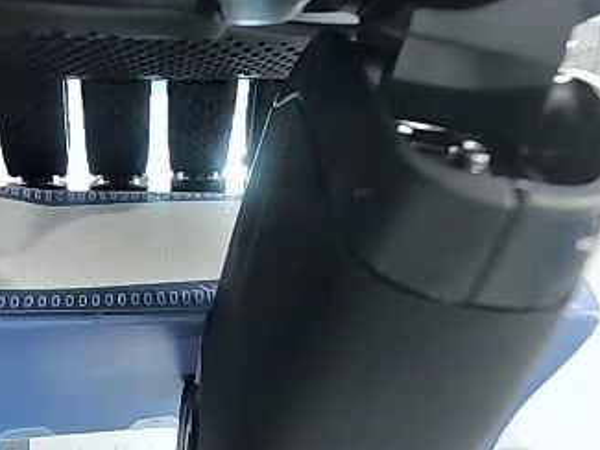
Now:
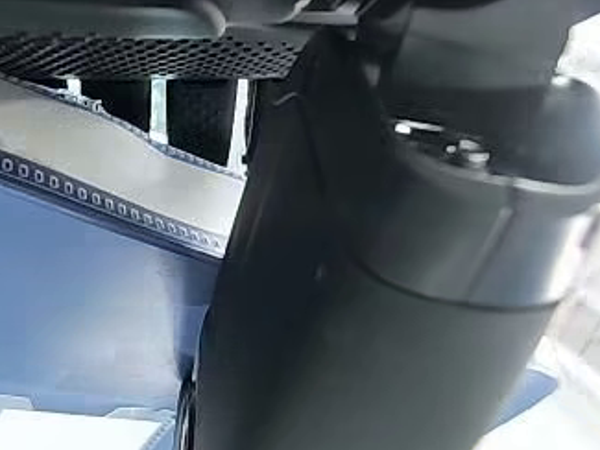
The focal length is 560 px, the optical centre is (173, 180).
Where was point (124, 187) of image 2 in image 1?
[125, 268]
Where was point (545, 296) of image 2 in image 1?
on the gripper
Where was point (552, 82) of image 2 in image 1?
on the gripper
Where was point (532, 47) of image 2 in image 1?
on the gripper
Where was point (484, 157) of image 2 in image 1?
on the gripper
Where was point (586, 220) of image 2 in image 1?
on the gripper
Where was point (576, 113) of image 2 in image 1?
on the gripper
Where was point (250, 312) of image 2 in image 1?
on the gripper
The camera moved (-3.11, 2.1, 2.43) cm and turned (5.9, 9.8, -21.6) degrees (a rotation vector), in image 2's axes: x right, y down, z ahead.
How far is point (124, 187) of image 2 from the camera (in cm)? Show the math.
In image 1: (125, 268)
Lens distortion: small
Without the rotation = (125, 268) rotated by (-5.9, -9.8, 21.6) degrees = (-16, 287)
Disparity in x = -16 − 124 = -140 px
Pixels from centre = -16 − 173 = -189 px
Depth = (focal length × move right − pixels from centre × move ahead) ÷ disparity = (560 × (-3.11) − (-189) × 2.43) ÷ (-140) = (-1741.6 − (-459.27)) ÷ (-140) = -1282.33 ÷ (-140) = 9.2 cm
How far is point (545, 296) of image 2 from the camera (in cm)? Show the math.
In image 1: it moves with the camera, so can't triangulate
Estimated depth ≈ 5.3 cm
